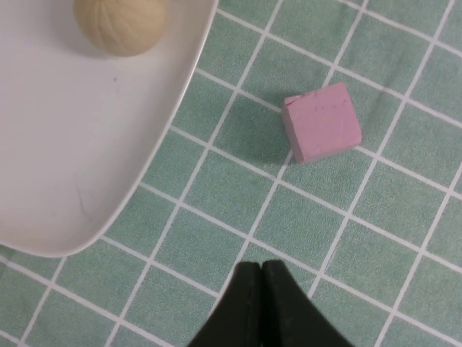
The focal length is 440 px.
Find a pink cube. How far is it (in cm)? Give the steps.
Location: (321, 122)
Opposite edges: (311, 91), (331, 155)
Size in pixels = sqrt((331 - 311)**2 + (155 - 91)**2) = 67 px
Real size ~ 3.6 cm
Depth = focal length * real size / size in pixels = 440 * 3.6 / 67 = 23.6 cm
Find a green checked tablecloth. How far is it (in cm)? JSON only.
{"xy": [429, 231], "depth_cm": 25.8}
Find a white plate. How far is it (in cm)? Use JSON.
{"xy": [20, 159], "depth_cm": 27.3}
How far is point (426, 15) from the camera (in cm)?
26.9
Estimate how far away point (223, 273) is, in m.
0.261
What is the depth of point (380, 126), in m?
0.265
